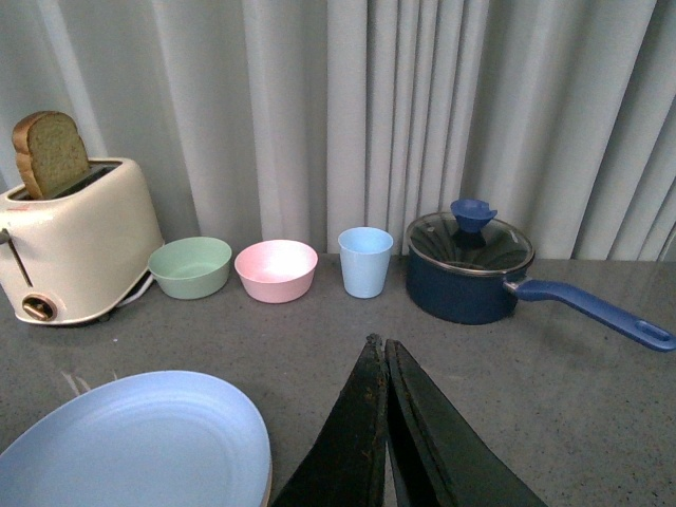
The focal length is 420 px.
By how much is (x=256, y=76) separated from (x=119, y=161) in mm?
238

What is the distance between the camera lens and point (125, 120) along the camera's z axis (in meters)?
0.611

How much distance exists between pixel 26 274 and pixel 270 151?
0.334 metres

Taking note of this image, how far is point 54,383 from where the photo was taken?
0.458m

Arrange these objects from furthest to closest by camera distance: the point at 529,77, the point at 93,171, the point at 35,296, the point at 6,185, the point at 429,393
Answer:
1. the point at 6,185
2. the point at 93,171
3. the point at 529,77
4. the point at 35,296
5. the point at 429,393

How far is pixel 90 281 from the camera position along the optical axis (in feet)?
1.670

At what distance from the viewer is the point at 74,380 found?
0.461 metres

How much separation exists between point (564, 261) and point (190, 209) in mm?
625

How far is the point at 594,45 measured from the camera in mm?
540

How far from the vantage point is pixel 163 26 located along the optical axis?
0.514m

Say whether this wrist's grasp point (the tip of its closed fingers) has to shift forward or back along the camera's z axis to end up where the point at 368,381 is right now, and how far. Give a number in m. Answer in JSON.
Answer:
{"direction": "back", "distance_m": 0.019}

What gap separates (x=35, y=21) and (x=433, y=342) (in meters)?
0.661

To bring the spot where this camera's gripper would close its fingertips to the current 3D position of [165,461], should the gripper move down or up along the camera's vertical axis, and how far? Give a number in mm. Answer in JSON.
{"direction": "down", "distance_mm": 154}

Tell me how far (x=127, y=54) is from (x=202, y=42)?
0.374 feet

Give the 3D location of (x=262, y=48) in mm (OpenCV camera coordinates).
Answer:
(-95, -263, 521)

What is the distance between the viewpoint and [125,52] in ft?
1.870

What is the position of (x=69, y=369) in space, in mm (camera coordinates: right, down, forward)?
(-308, 126, 476)

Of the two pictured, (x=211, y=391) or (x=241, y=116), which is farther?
(x=241, y=116)

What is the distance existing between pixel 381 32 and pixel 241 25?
0.191 meters

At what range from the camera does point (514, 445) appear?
38.9 centimetres

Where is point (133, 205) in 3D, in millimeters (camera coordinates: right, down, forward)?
(-288, -75, 588)

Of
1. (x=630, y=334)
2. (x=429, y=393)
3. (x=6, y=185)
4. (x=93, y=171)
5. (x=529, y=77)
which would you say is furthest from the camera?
(x=6, y=185)

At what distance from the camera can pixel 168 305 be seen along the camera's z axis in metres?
0.575

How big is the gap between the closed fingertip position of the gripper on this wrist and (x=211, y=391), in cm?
34.8

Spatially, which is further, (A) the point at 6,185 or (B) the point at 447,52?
(A) the point at 6,185

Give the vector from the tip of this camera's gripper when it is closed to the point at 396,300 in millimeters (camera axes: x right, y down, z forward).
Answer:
(73, 36, 488)

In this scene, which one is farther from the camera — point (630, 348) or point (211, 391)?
point (630, 348)
